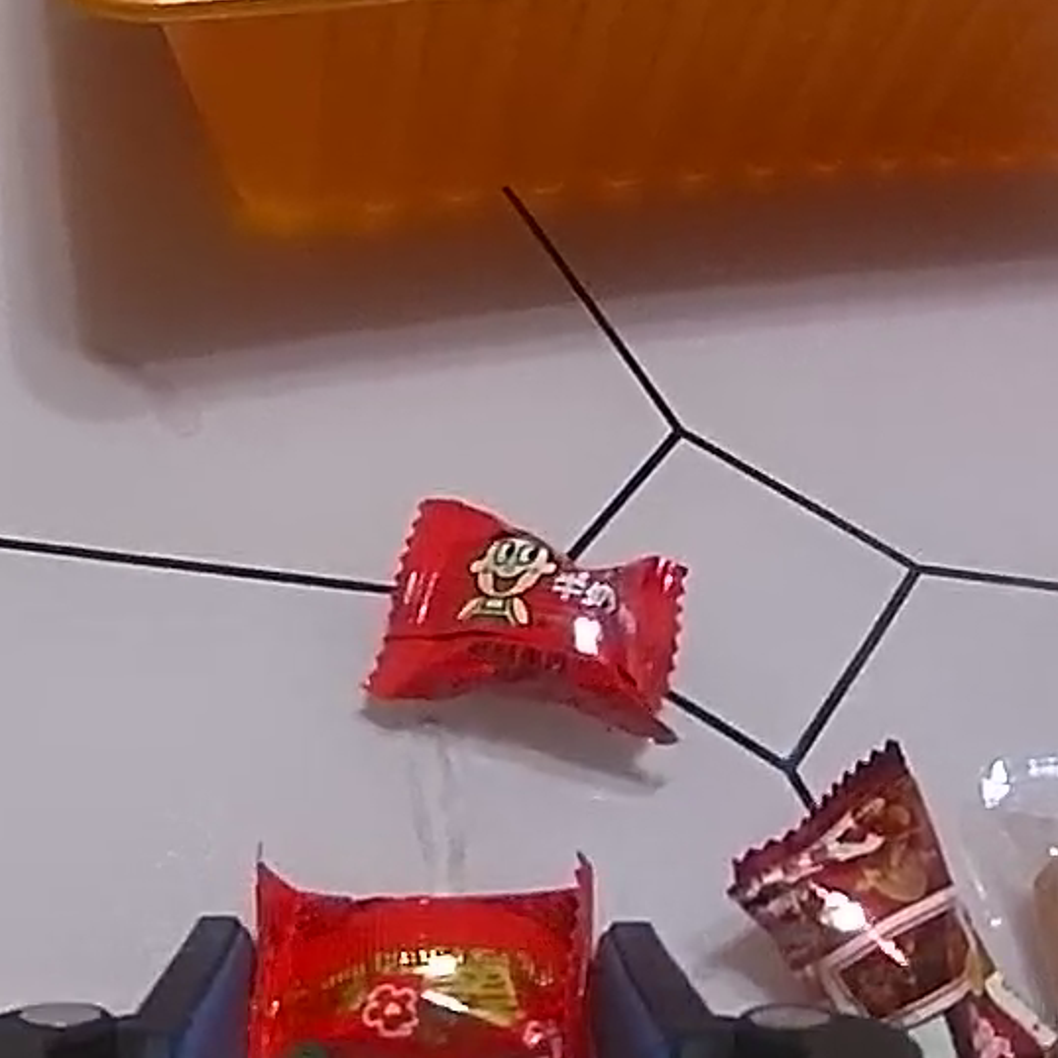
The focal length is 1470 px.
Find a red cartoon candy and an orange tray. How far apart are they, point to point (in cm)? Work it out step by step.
Red cartoon candy: at (528, 614), depth ≈ 19.5 cm
Orange tray: at (667, 75), depth ≈ 24.1 cm
Difference in the image plane ≈ 9.6 cm
Depth difference = 24.1 − 19.5 = 4.6 cm
Total distance = √(difference in the image plane² + depth difference²) = √(9.6² + 4.6²) = 10.6 cm
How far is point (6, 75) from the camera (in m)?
0.293
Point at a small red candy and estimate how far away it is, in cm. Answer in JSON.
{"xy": [417, 1003], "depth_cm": 14.9}
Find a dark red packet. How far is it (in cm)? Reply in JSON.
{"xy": [878, 903], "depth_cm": 17.3}
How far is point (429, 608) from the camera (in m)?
0.204
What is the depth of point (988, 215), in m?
0.282
